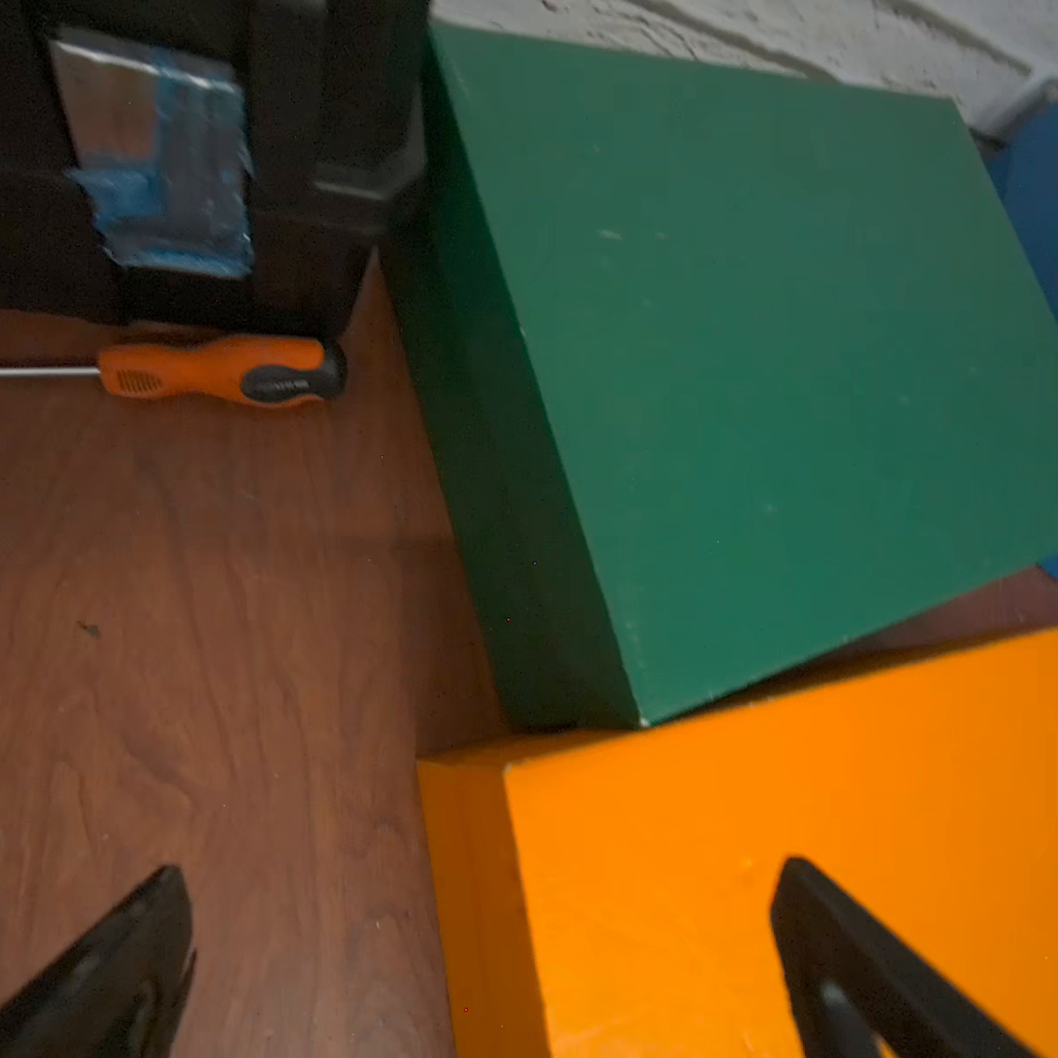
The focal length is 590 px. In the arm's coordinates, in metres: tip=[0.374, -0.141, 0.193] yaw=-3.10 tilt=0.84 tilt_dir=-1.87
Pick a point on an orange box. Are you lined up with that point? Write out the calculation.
Orange box: pixel (845, 826)
Spot straight below the gripper: (345, 786)
Error right in the image: about 0.156 m
Error up in the image: about -0.009 m
Image right, in the arm's axes = (cos(yaw), sin(yaw)) = (cos(-3.10), sin(-3.10)) = (-0.999, -0.042)
Image up, in the arm's axes = (-sin(yaw), cos(yaw)) = (0.042, -0.999)
Move = error right * image right + error up * image up = 0.156 * (-0.999, -0.042) + (-0.009) * (0.042, -0.999) = (-0.156, 0.002) m
Target = tip + move = (0.374, -0.141) + (-0.156, 0.002) = (0.218, -0.139) m
Distance to move = sqrt((-0.156)^2 + 0.002^2) = 0.156 m
Lined up (within 0.02 m)? 0.156 >= 0.02, so no
